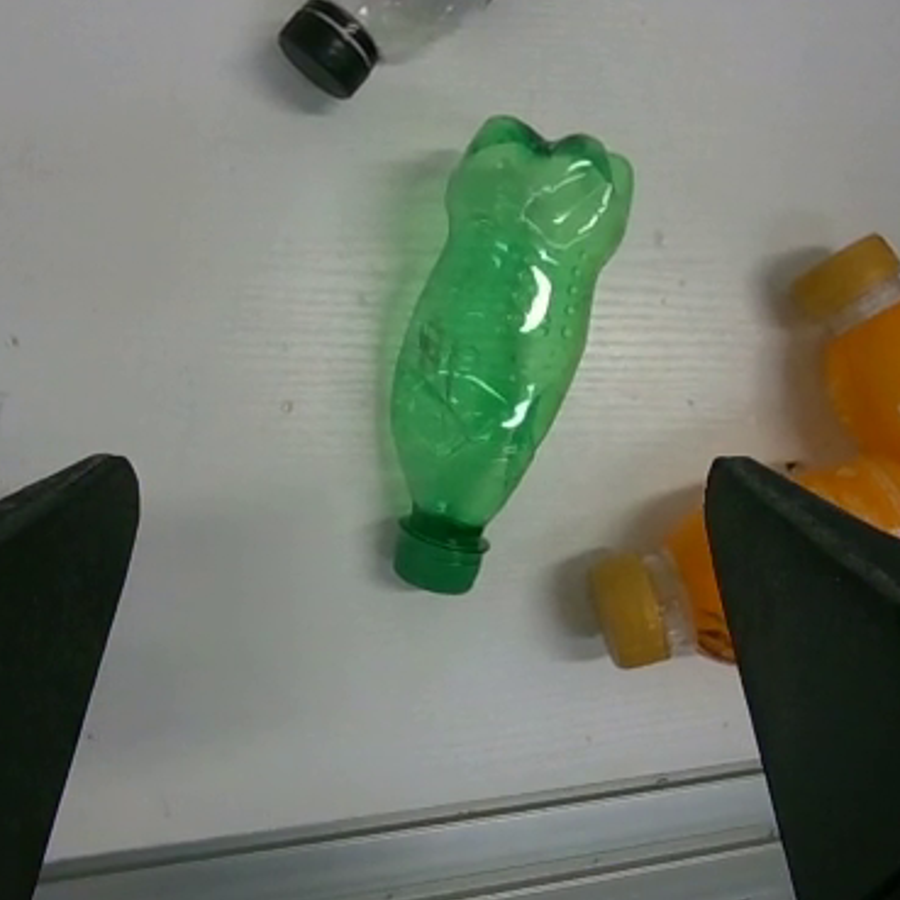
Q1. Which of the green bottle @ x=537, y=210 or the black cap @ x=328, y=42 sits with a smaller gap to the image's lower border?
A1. the green bottle

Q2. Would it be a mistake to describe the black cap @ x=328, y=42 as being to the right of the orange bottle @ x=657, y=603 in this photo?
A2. yes

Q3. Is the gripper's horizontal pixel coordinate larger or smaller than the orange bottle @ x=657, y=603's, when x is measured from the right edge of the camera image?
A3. larger

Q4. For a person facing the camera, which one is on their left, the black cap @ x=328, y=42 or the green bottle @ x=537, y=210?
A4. the green bottle

